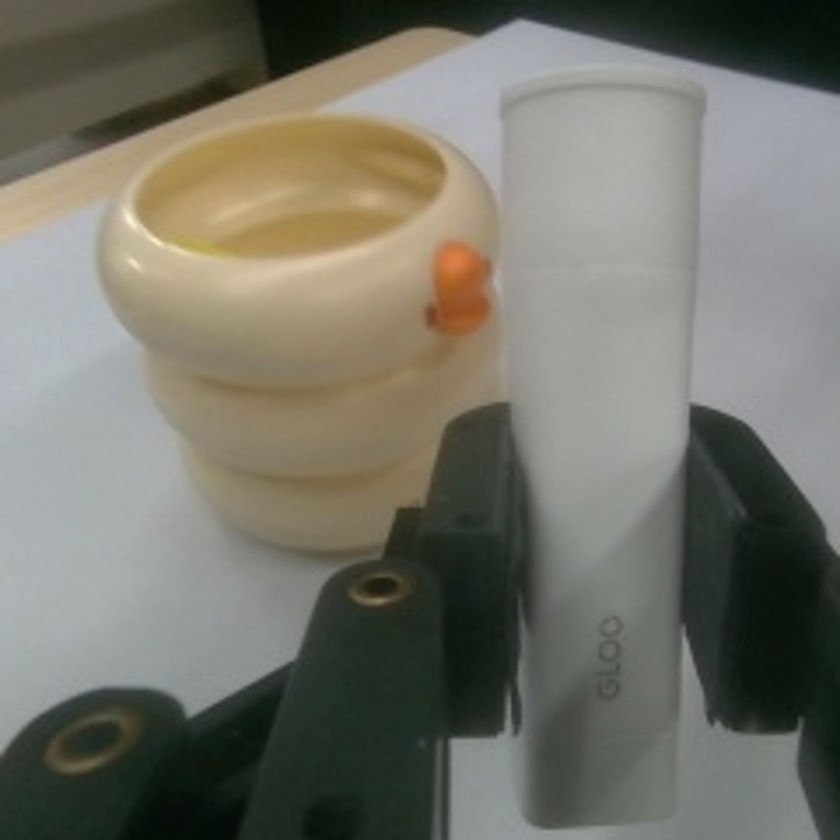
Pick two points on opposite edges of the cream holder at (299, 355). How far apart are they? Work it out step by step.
True span ~ 12.5 cm
Opposite edges: (293, 117), (306, 547)
Span in the image = sqrt((306 - 293)**2 + (547 - 117)**2) = 430 px
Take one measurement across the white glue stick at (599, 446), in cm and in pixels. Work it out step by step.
True span ~ 2.0 cm
Opposite edges: (515, 443), (683, 449)
Span in the image = sqrt((683 - 515)**2 + (449 - 443)**2) = 168 px
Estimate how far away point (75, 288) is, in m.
0.326
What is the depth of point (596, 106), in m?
0.082
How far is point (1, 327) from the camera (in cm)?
30.7
